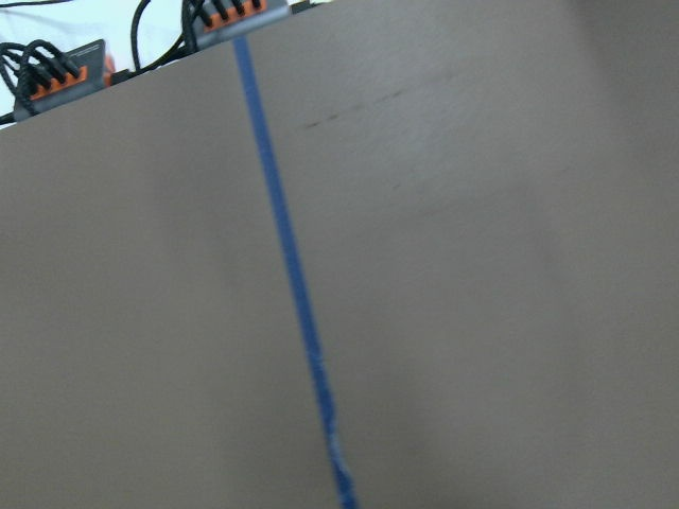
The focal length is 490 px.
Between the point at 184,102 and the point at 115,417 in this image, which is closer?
the point at 115,417

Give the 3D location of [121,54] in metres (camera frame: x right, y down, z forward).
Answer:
(-0.209, -0.189, 0.467)

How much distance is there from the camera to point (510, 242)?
30.1 cm

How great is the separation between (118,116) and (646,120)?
351 mm

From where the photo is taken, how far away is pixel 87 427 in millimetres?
327

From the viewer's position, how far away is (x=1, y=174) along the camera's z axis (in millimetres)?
361

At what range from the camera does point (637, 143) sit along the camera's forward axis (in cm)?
29.7

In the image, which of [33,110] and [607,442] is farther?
[33,110]

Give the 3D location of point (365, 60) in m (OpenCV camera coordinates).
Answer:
(0.017, -0.129, 0.329)

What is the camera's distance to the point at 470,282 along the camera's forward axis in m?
0.302

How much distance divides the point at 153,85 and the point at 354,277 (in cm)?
20.1

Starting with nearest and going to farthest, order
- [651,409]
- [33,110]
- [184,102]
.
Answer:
[651,409]
[184,102]
[33,110]

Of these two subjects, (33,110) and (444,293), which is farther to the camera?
(33,110)

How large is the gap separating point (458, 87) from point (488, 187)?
0.069 meters

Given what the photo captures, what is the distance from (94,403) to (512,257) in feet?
0.946

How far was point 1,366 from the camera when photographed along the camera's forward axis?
1.121 feet

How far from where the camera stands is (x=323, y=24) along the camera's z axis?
337 millimetres

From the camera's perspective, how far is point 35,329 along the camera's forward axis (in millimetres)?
342

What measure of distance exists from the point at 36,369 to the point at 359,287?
230 mm

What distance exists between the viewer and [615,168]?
11.71 inches

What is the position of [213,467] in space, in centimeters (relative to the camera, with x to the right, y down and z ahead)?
(-8.1, 13.6, 31.1)

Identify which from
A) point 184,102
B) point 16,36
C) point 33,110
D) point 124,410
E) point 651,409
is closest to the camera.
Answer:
point 651,409

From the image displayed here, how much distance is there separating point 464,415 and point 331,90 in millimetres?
224
